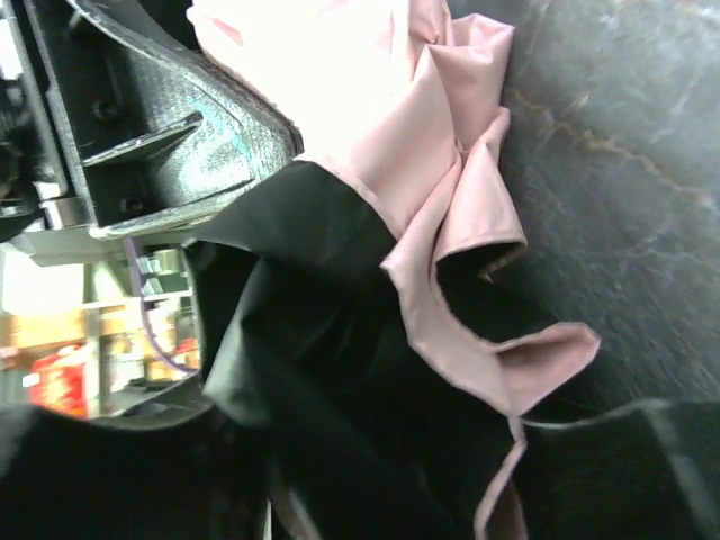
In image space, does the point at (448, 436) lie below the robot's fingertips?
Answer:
yes
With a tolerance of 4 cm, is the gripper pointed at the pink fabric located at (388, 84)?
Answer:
no
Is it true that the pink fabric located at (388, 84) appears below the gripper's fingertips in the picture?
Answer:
no
